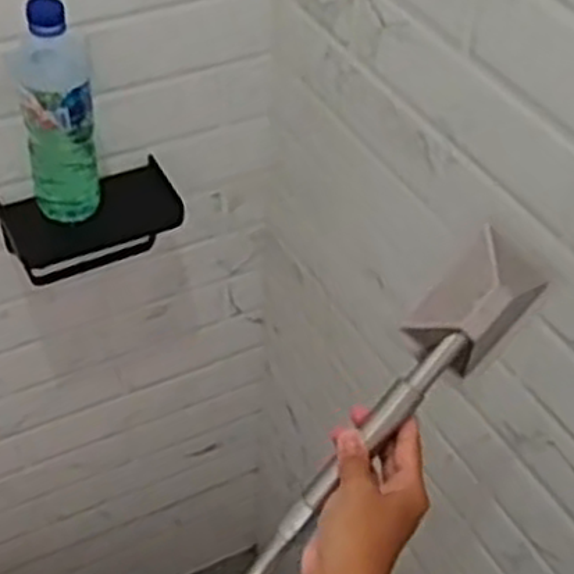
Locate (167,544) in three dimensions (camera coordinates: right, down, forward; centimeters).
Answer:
(-18.9, 40.7, 142.2)

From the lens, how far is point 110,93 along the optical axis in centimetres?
92.5

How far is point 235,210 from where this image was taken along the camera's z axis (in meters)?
1.128

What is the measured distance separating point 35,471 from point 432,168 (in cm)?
73.7

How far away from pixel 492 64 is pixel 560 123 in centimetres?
7.7

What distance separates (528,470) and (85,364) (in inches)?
23.84

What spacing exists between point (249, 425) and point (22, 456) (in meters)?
0.347

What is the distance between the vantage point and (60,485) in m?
1.279

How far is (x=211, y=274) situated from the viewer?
3.803 feet

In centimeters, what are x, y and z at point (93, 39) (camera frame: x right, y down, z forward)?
(-18.2, -23.1, 89.0)

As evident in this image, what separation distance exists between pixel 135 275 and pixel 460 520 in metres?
0.473

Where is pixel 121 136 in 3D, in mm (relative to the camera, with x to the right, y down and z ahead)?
(-169, -152, 956)

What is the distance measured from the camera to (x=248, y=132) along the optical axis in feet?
3.505

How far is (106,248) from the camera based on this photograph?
3.132 ft

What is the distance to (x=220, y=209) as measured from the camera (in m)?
1.106

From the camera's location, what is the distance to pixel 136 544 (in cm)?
138.6

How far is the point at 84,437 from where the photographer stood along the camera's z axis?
1.262 metres

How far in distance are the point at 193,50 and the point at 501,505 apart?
53.7 centimetres
